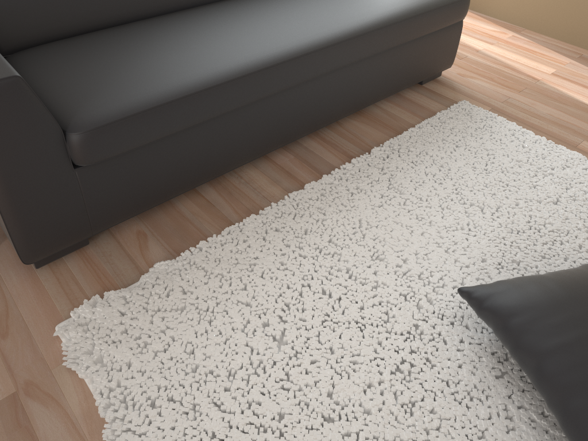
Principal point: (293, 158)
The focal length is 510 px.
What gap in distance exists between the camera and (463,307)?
148 centimetres

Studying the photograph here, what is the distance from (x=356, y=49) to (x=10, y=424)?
1.63 meters

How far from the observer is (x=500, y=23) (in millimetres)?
3387

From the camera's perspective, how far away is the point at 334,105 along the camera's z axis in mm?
2144

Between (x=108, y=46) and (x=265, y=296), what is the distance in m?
1.02

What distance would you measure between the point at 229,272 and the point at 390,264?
0.51m

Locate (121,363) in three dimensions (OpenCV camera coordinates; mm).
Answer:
(-442, 527, 1295)

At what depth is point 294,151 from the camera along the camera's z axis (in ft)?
6.96

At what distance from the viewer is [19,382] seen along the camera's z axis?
1.28 meters

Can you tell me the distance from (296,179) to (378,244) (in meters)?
0.45

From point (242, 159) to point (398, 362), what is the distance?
92 cm

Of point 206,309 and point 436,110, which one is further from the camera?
point 436,110

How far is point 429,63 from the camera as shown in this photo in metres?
2.51

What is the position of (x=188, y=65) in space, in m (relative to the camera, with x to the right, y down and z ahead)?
(-0.35, -0.31, 1.68)

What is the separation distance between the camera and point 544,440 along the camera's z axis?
118 cm

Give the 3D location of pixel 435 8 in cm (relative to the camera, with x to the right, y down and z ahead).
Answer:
(64, -67, 227)

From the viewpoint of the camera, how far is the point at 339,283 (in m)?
1.53

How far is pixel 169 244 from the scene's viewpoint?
1675 mm

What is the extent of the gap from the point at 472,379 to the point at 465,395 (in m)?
0.05

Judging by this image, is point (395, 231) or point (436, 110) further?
point (436, 110)

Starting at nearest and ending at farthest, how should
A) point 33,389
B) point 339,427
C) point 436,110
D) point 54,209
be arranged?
1. point 339,427
2. point 33,389
3. point 54,209
4. point 436,110

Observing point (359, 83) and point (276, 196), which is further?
point (359, 83)

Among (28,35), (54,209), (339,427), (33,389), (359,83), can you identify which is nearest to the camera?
(339,427)
